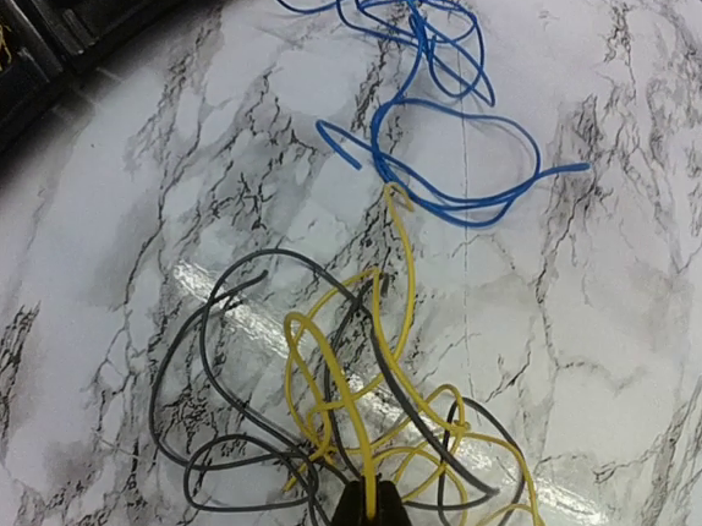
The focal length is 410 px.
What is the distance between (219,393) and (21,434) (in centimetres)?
9.9

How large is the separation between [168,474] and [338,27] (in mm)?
221

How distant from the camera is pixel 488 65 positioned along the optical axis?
0.641 feet

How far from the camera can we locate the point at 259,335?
150 mm

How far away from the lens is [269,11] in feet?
0.63

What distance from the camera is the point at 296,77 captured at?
18.2cm

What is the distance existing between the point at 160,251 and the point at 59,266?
0.167ft

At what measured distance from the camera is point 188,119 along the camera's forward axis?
6.76 inches

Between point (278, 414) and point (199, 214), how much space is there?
84 mm

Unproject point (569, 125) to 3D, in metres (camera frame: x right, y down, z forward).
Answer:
(0.115, -0.075, 0.191)

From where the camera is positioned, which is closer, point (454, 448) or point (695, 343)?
point (454, 448)

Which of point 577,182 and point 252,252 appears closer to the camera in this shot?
point 252,252

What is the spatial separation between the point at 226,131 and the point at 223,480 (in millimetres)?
143

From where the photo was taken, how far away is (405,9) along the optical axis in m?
0.20

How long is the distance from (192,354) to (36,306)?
7.9 cm

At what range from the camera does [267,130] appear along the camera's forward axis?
0.567 feet

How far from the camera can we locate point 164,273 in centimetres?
15.3

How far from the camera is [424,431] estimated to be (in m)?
0.15

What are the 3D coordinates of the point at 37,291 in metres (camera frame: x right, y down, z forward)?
(-0.138, 0.011, 0.145)

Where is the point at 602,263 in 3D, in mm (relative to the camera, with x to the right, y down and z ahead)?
(119, -1, 171)

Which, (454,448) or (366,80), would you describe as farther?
(366,80)
